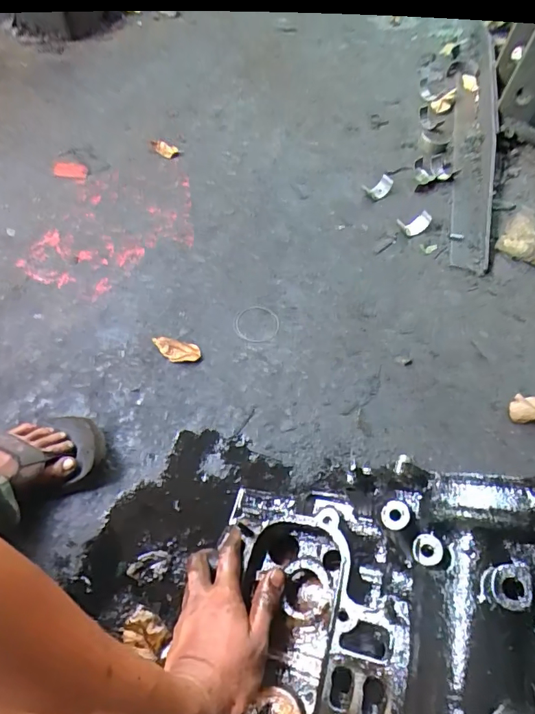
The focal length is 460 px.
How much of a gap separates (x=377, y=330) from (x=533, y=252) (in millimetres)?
393

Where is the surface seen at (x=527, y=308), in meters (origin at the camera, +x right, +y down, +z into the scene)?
(0.502, -0.094, 0.889)

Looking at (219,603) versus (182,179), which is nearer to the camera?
(219,603)

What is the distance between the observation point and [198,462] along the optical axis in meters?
0.70

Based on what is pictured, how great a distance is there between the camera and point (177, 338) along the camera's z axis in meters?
0.82

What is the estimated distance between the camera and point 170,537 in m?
0.64

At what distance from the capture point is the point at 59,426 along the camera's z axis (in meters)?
0.70

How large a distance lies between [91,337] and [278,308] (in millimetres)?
339

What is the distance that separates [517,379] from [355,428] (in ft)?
1.00

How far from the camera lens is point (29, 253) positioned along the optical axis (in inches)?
36.04

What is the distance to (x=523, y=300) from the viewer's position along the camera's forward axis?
35.29 inches

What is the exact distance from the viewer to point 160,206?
3.386ft

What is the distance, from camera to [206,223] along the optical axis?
3.305ft

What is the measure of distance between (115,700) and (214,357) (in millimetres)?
573

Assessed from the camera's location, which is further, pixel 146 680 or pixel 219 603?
pixel 219 603

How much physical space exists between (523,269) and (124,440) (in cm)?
82.6

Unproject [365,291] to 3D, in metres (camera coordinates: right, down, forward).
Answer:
(0.188, -0.125, 0.883)

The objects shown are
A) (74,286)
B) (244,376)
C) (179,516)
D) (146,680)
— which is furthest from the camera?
(74,286)

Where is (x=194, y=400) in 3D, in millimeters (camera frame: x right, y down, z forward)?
(-120, 71, 760)

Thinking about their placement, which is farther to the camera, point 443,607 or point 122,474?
point 122,474

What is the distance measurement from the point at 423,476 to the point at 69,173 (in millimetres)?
1025

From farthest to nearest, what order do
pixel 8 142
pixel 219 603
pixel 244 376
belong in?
pixel 8 142 → pixel 244 376 → pixel 219 603

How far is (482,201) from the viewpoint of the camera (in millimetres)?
995
